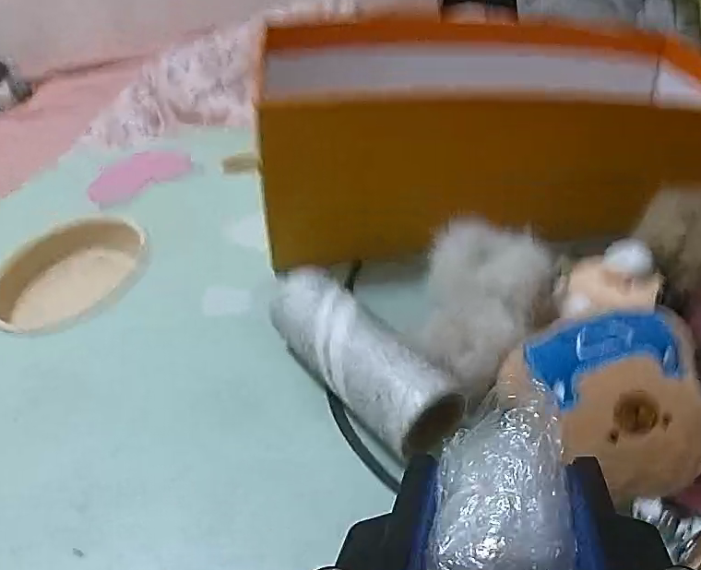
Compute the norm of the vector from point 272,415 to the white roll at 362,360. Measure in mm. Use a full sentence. Going straight from point 272,415 to the white roll at 362,360 covers 36 millimeters.
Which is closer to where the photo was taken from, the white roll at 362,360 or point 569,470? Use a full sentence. Of the white roll at 362,360 and point 569,470, the camera is closer to point 569,470.
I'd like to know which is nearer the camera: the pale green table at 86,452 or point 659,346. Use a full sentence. When the pale green table at 86,452 and point 659,346 are compared by distance to the camera, the closer is point 659,346.
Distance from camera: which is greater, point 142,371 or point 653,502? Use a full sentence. Of point 142,371 and point 653,502, the camera is farther from point 142,371.
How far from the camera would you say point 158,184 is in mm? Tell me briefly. Point 158,184 lies at roughly 294 millimeters from the camera.
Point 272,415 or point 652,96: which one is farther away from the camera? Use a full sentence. Of point 272,415 and point 652,96, the more distant from the viewpoint is point 652,96.
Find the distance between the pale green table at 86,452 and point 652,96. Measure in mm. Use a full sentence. Between the pale green table at 86,452 and point 652,96, the distance is 364 millimeters.
